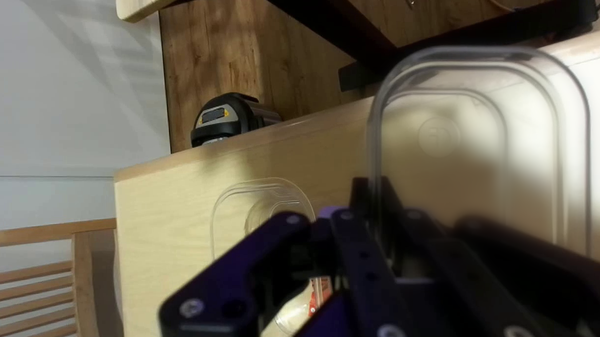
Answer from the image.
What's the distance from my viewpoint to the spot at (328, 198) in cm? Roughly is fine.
41 cm
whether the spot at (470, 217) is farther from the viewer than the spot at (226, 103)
no
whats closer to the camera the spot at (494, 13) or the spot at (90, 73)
the spot at (494, 13)
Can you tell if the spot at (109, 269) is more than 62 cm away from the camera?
yes
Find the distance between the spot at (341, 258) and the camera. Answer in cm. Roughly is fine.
10 cm
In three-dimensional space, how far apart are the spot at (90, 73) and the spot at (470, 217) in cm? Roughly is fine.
165 cm
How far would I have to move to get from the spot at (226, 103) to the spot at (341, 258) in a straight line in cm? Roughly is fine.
117 cm
